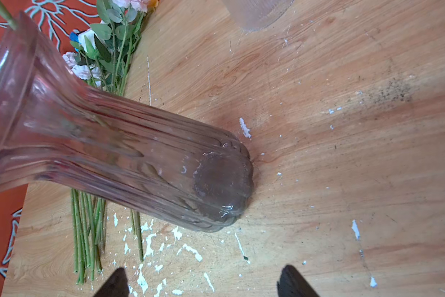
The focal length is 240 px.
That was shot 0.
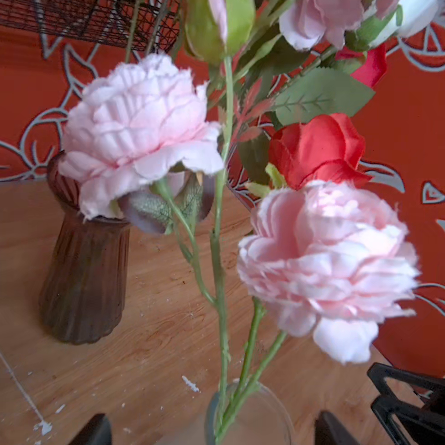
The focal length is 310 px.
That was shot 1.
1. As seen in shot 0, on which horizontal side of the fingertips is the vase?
Left.
